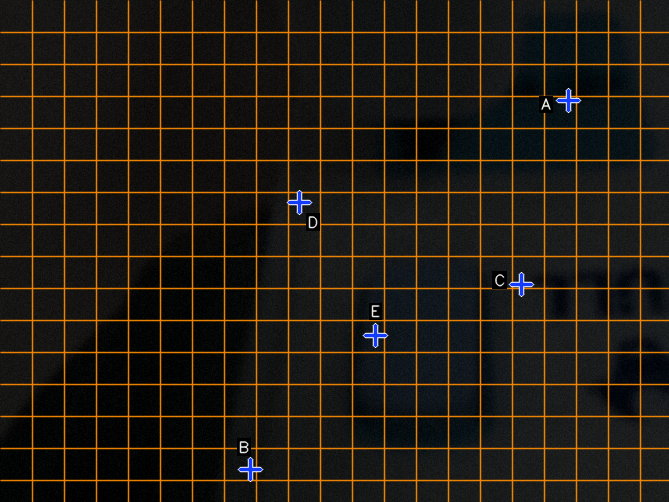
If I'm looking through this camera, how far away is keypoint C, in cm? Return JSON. {"value_cm": 8.1}
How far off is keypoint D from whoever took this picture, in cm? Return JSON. {"value_cm": 9.5}
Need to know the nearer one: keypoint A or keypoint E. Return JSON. {"value": "keypoint E"}
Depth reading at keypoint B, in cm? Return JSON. {"value_cm": 7.3}
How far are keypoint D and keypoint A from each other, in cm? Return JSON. {"value_cm": 3.5}
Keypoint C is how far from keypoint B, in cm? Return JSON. {"value_cm": 3.0}
